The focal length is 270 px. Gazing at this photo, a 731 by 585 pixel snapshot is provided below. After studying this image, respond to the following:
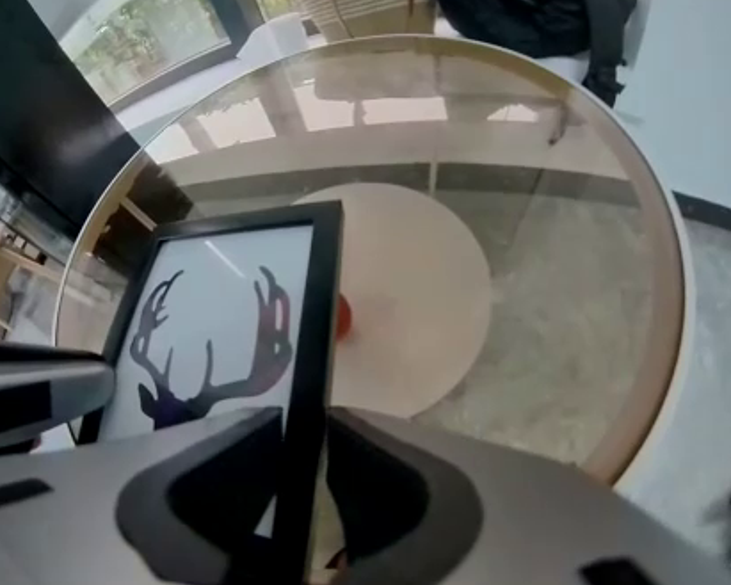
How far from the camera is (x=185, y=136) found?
1.046 ft

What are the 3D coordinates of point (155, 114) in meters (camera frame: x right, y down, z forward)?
(-0.574, -0.507, 0.512)

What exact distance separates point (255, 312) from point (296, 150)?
0.432m

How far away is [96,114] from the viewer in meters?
0.404

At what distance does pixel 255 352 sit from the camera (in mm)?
119

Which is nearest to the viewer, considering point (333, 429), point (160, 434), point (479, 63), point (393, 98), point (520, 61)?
point (160, 434)

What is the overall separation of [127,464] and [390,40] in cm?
48.9

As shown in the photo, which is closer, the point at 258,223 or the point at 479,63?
the point at 258,223

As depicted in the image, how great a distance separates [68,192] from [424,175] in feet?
2.831

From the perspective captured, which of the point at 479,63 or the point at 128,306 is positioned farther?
the point at 479,63

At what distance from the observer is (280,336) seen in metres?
0.121

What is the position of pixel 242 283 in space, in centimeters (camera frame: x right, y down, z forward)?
(-6.3, -0.4, 12.8)

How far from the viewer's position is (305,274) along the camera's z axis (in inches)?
5.06

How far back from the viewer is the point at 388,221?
0.437 meters

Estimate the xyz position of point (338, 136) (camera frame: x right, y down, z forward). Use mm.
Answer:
(-40, -284, 439)

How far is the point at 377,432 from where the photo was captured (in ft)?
0.284

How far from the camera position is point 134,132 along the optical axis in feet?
1.720

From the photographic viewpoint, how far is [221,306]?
0.125m

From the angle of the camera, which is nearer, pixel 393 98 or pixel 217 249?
pixel 217 249

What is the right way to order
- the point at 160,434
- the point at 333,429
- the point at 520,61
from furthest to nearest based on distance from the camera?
the point at 520,61, the point at 333,429, the point at 160,434

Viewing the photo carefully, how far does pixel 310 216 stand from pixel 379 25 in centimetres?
53.0

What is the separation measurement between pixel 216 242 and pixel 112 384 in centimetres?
10.7
